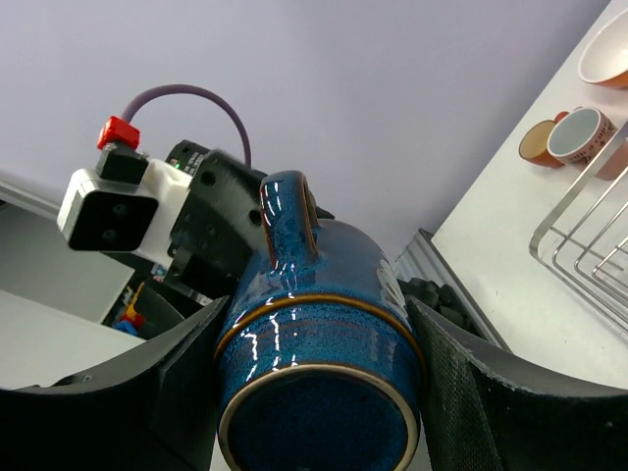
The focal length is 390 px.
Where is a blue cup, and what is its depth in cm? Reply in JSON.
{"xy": [319, 360], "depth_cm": 9.0}
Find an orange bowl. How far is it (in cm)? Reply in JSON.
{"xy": [602, 66], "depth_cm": 55.2}
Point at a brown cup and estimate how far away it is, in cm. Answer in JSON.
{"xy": [533, 147], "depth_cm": 58.4}
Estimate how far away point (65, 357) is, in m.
2.207
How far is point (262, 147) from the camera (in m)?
0.746
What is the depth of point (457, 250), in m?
0.719
